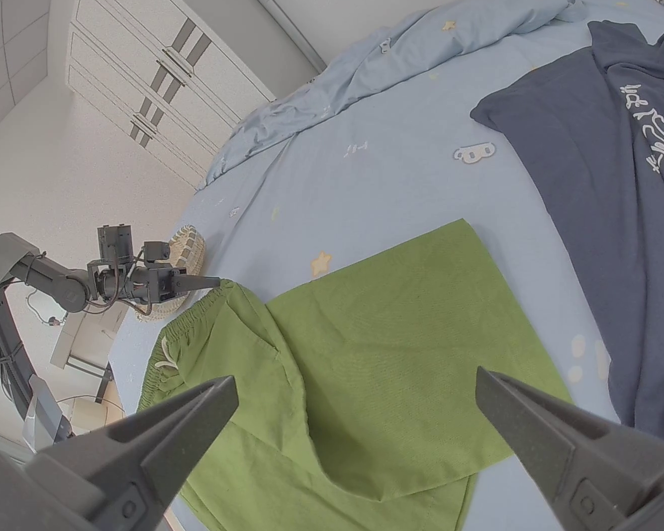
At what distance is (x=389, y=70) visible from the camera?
496mm

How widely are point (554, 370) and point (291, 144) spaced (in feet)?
2.421

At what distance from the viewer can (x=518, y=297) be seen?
0.171m

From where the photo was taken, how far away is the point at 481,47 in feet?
1.223

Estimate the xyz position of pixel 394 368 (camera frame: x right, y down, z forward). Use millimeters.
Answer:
(49, 82, 195)

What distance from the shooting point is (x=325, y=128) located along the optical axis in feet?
1.944

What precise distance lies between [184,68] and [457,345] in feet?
5.854

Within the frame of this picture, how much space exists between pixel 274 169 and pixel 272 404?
57.4 cm

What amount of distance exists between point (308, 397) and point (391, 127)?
0.422m

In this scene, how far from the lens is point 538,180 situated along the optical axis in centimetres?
19.5

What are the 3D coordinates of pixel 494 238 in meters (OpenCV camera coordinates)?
(0.145, -0.023, 0.207)

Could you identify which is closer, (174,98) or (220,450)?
(220,450)

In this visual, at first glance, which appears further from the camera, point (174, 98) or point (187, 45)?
point (174, 98)

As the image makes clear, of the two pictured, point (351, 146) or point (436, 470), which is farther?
point (351, 146)

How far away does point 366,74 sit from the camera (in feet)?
1.757

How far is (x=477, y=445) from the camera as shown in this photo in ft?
0.442

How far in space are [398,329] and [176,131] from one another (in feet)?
7.074

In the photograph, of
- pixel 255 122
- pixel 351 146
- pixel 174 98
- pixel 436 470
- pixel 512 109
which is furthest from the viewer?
pixel 174 98

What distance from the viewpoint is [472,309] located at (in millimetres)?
181

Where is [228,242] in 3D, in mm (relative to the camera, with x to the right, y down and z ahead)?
(-240, -52, 585)

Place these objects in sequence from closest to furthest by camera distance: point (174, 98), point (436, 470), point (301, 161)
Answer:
point (436, 470) → point (301, 161) → point (174, 98)

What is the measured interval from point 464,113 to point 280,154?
1.708 ft

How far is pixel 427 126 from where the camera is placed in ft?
1.147
